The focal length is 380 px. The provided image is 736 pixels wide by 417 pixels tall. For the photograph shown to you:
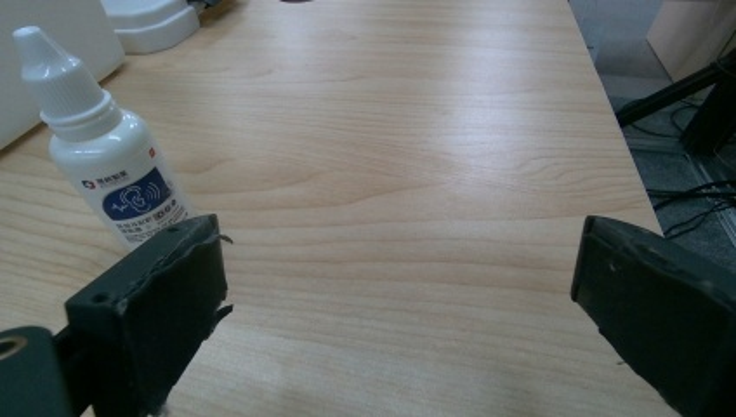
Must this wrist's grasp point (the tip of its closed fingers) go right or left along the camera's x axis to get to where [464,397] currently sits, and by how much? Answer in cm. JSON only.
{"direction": "right", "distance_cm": 1.9}

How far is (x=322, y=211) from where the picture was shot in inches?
6.42

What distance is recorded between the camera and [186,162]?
19.2cm

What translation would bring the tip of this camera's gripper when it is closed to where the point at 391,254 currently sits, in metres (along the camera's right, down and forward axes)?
(0.000, 0.011, 0.033)

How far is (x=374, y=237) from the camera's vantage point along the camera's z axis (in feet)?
0.498

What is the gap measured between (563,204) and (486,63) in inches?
5.25

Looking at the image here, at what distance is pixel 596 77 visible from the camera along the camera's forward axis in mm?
233

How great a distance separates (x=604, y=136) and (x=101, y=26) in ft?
1.031

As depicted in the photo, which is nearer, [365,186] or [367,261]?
[367,261]

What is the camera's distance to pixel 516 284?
133mm

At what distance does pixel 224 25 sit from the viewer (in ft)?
1.079

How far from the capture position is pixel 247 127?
211mm

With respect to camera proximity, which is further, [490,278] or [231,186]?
[231,186]

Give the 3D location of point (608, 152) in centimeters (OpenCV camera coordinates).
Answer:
(11.7, -2.7, 18.2)

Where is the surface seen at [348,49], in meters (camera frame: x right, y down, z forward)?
(-0.014, -0.117, 0.279)

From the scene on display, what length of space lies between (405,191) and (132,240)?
11.0 cm

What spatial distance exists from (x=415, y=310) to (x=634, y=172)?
124mm

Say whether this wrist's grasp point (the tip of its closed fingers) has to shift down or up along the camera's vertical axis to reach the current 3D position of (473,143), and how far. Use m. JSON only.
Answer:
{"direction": "up", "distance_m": 0.039}

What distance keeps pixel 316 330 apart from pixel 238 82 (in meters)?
0.190

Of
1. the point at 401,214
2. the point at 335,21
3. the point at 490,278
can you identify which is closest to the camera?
the point at 490,278

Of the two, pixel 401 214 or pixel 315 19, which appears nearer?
pixel 401 214

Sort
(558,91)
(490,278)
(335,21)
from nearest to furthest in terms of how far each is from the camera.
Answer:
1. (490,278)
2. (558,91)
3. (335,21)

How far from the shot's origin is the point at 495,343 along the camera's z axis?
11.9 cm

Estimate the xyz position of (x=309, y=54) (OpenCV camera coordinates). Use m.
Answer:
(-0.042, -0.112, 0.276)

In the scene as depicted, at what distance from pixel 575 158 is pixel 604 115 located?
0.047 m

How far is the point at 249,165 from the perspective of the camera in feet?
0.615

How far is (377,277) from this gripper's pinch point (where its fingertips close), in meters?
0.032
